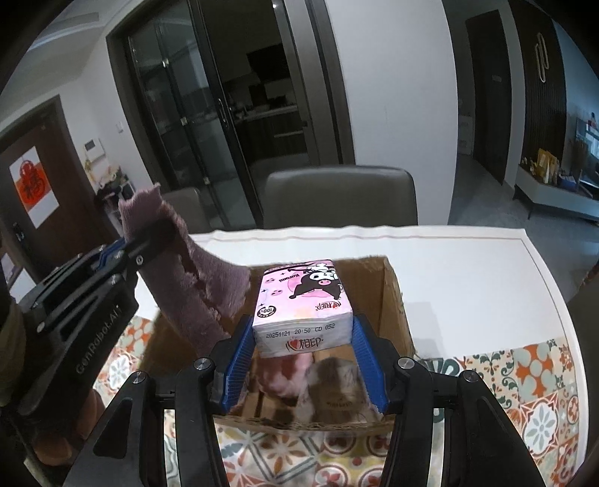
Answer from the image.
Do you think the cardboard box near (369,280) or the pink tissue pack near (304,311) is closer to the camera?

The pink tissue pack.

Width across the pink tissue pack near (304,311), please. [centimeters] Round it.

5 centimeters.

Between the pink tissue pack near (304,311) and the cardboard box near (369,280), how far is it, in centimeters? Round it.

12 centimeters.

